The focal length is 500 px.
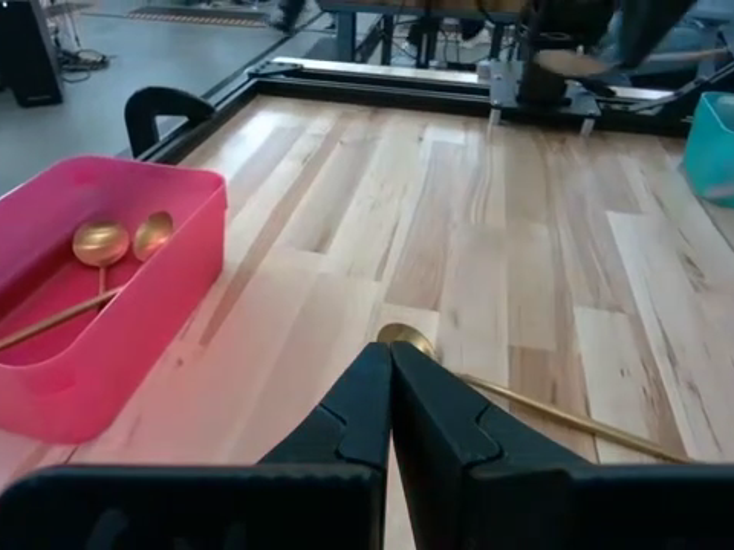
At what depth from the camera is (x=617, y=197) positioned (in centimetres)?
46.9

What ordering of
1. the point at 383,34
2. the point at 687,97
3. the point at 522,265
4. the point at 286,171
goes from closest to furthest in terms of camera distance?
the point at 522,265
the point at 286,171
the point at 687,97
the point at 383,34

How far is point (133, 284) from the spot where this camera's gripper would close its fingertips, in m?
0.18

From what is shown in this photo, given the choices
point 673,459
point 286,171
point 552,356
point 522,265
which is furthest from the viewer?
point 286,171

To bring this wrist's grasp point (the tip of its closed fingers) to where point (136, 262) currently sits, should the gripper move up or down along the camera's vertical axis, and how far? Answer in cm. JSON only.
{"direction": "up", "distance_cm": 3.0}

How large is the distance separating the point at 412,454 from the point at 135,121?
56.1 centimetres

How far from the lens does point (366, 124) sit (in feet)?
1.93

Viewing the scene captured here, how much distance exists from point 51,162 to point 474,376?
2.68 meters

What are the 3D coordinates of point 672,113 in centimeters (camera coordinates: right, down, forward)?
(35.1, -18.6, 58.1)

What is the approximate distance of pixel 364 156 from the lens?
1.704 ft

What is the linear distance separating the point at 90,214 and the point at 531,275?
12.99 inches

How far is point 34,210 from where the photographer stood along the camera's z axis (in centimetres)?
32.2

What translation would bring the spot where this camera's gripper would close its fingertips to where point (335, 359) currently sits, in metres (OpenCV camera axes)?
(-0.025, 0.030, 0.184)

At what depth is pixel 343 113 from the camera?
0.61 metres

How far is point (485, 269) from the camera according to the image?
37.1 cm

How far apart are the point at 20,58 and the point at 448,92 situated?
126.90 inches

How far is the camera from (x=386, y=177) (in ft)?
1.58

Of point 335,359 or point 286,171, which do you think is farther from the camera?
point 286,171

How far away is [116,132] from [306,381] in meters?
2.84

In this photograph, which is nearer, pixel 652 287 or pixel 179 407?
pixel 179 407

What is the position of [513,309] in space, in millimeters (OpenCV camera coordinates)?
(98, 23, 338)

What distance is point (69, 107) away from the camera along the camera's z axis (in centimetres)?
289.9

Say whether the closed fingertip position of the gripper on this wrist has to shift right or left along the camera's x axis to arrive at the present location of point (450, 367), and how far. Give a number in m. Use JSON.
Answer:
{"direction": "right", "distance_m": 0.043}

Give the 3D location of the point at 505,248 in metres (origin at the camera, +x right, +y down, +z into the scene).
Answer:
(0.109, -0.021, 0.395)

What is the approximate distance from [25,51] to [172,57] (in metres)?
1.11

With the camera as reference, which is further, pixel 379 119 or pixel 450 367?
pixel 379 119

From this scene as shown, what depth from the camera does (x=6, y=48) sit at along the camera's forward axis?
9.083 feet
